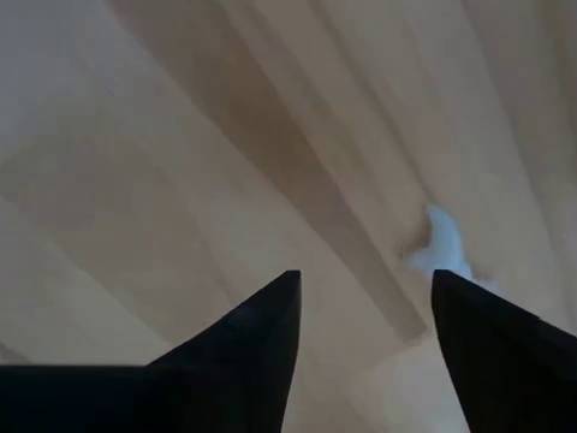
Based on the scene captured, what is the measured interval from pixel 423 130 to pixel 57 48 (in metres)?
0.113

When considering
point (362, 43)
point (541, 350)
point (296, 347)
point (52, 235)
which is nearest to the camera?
point (541, 350)

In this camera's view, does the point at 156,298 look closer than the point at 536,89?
No

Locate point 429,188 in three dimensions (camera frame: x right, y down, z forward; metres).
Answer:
(0.051, -0.010, 0.137)

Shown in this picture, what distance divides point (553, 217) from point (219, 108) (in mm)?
133

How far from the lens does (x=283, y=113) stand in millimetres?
125

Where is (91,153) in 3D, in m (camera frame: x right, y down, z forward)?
(-0.061, -0.020, 0.128)

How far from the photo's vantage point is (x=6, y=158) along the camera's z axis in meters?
0.128

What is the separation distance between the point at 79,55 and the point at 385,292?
130 millimetres

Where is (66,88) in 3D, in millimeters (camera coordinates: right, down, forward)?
(-64, -37, 120)

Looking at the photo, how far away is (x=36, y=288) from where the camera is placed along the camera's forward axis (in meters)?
0.147

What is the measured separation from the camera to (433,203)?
0.140 metres

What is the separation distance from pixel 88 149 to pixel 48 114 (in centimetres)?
1.4

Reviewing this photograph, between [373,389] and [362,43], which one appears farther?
[373,389]

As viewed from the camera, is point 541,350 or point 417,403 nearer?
point 541,350

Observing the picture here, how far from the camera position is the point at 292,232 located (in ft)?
0.467

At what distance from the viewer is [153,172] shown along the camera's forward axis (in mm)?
131

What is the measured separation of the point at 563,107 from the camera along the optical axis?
12.7cm

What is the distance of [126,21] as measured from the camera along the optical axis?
113 mm

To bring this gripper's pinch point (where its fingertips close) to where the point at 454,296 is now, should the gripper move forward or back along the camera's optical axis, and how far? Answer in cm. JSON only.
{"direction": "back", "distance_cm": 2.3}

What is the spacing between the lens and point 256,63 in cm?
11.9

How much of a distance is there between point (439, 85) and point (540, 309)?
11.4 cm

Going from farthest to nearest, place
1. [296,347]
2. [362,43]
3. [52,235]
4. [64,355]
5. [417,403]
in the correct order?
[417,403]
[64,355]
[52,235]
[362,43]
[296,347]

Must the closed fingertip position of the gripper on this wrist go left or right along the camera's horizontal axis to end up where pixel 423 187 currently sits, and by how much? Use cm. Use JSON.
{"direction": "right", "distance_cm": 2.7}

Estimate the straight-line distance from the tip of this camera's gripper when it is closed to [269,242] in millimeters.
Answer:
47

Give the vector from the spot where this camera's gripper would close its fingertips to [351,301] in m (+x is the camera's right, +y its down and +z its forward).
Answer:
(0.003, 0.015, 0.049)
